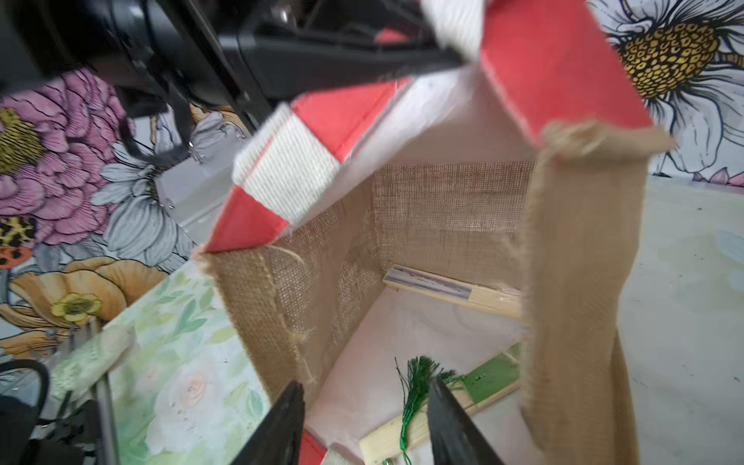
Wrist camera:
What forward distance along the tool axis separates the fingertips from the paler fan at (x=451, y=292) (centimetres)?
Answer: 20.0
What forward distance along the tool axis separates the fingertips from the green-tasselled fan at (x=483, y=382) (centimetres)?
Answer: 10.9
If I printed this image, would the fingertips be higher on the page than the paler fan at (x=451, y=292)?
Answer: no
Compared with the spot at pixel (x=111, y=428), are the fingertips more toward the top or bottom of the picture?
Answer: top
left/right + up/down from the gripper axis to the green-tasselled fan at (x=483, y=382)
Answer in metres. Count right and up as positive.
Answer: (0.114, -0.141)
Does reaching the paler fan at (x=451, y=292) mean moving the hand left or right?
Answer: right
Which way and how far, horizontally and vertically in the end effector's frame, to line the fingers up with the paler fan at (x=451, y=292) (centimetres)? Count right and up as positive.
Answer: (10.4, -10.9)
